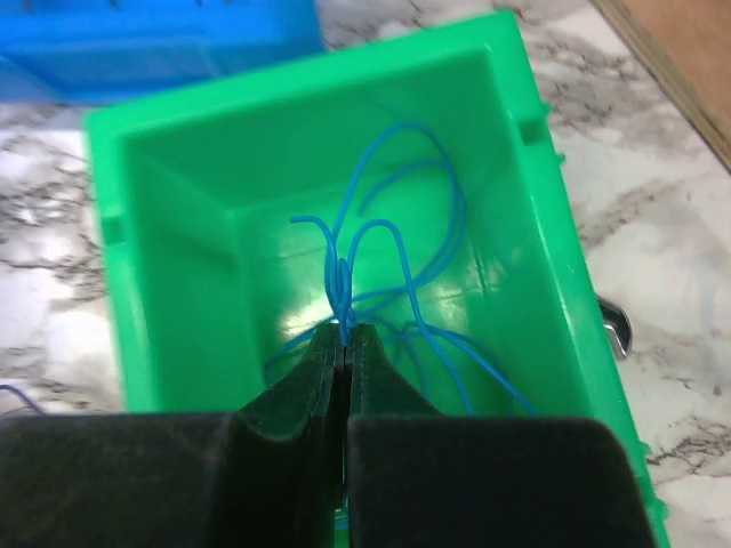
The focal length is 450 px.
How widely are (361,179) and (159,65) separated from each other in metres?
0.09

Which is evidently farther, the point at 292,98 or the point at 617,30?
the point at 617,30

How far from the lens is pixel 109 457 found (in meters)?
0.03

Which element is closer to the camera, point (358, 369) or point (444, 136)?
point (358, 369)

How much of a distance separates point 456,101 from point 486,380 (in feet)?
0.35

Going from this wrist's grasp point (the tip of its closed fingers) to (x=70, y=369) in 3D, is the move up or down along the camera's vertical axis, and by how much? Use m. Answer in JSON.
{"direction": "down", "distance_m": 0.021}

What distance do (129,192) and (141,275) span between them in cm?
2.3

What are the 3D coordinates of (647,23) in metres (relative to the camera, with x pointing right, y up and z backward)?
(0.115, 0.105, -0.183)

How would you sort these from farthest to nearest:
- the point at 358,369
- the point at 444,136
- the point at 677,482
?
1. the point at 677,482
2. the point at 444,136
3. the point at 358,369

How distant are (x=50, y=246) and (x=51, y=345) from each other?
0.04 metres

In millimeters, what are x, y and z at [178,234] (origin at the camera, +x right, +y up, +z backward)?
(-59, 13, -140)

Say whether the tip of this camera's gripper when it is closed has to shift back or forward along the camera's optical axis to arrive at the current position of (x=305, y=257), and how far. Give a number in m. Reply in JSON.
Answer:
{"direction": "forward", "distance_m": 0.040}

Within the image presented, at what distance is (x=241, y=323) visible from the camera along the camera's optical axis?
178 mm

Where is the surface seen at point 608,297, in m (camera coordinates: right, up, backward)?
(0.098, -0.009, -0.183)

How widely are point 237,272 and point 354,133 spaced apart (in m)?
0.08

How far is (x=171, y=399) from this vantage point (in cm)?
11.7

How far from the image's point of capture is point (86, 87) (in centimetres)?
17.6

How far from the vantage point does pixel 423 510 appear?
0.097 feet

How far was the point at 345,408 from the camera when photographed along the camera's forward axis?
8.4 centimetres

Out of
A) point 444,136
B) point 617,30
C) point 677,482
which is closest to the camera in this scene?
point 444,136

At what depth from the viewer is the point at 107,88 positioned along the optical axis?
0.581 ft

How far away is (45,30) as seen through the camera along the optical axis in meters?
0.15

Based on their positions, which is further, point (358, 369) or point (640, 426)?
point (640, 426)

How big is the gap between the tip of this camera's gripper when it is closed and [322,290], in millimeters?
43

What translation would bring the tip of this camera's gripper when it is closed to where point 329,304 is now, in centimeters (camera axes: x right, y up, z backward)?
(-1.0, 0.8, -3.7)

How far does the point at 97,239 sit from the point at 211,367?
0.10 m

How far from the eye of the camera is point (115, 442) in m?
0.03
